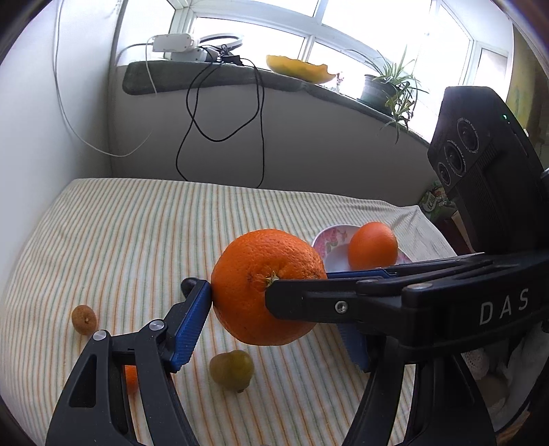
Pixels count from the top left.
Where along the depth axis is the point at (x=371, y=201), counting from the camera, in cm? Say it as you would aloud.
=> Forty-two centimetres
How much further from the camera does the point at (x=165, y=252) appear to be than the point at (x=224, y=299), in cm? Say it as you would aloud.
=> Ten centimetres
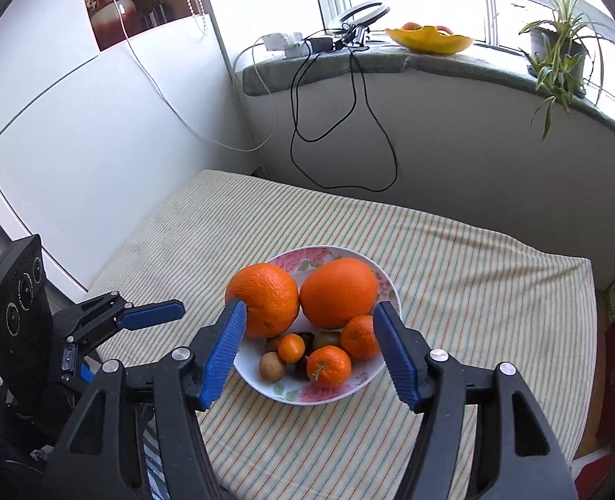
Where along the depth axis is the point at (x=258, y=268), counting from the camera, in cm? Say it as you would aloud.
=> Twenty-three centimetres
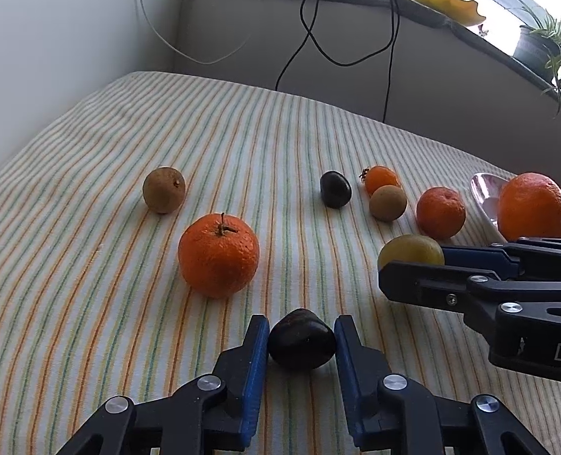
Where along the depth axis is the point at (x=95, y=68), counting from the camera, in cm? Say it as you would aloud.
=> Twenty-seven centimetres
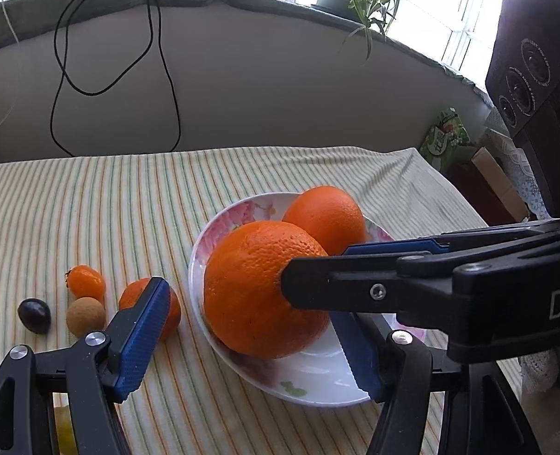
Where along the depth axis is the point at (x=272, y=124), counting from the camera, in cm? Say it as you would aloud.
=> Fifty-six centimetres
